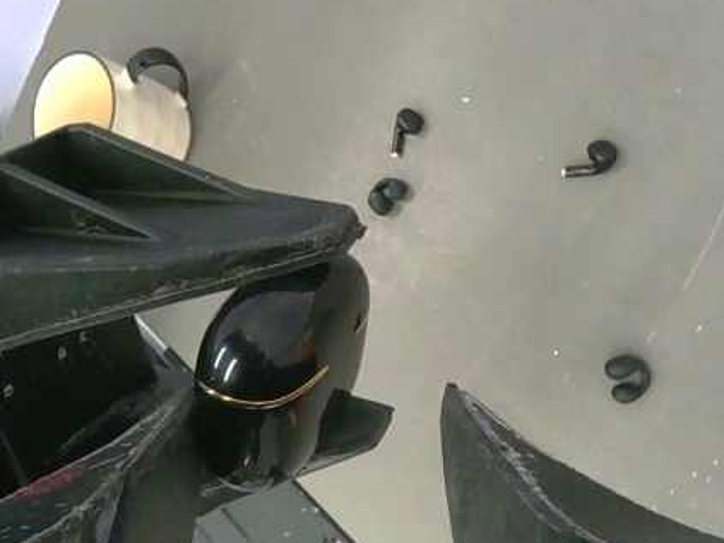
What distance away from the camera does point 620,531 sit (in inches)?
2.91

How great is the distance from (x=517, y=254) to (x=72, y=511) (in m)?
0.37

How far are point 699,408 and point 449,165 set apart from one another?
0.21m

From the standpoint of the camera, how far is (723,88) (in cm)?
37.1

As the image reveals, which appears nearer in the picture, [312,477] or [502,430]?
[502,430]

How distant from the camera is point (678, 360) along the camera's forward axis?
373 millimetres

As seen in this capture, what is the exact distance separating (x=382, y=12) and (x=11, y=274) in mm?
402

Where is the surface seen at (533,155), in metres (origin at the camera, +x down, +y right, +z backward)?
(-0.071, 0.104, -0.417)

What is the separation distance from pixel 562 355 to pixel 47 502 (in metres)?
0.36

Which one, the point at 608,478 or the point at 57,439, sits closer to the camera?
the point at 57,439

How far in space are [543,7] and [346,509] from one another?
35.2cm

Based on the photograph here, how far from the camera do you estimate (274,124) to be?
507 mm

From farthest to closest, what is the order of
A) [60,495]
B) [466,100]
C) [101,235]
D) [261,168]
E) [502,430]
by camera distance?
1. [261,168]
2. [466,100]
3. [101,235]
4. [502,430]
5. [60,495]

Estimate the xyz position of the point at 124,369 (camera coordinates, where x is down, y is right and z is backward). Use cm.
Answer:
(2.8, -6.7, -18.6)

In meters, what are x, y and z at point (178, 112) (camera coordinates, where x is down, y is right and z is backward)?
(-0.124, -0.144, -0.528)

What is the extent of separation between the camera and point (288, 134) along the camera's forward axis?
50.1 centimetres

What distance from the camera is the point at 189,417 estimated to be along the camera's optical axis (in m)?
0.12

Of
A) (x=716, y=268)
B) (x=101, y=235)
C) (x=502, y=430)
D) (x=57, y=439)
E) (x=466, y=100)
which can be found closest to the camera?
(x=502, y=430)

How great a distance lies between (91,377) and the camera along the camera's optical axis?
0.18 metres

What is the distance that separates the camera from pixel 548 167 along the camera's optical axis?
1.353 feet

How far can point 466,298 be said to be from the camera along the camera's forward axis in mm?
432

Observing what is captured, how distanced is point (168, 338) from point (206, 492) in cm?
42.1

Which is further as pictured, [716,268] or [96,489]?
[716,268]
